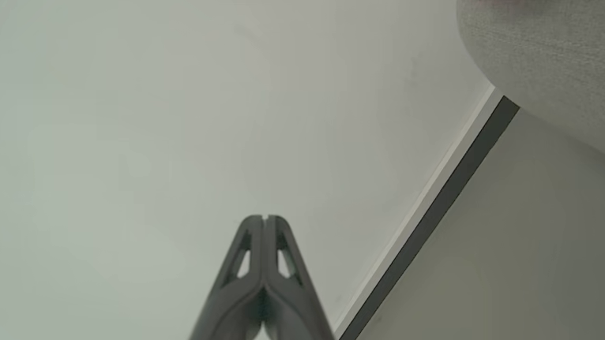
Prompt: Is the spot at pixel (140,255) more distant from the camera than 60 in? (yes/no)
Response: no

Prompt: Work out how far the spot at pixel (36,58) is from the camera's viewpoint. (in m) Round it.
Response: Approximately 0.55 m.

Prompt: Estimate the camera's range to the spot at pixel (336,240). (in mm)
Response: Estimated at 772 mm.

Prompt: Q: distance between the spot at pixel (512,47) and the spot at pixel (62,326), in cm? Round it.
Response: They're about 93 cm apart.

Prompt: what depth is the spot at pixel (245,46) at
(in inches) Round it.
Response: I'd estimate 23 in.

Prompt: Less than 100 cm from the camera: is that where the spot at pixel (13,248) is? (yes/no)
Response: yes

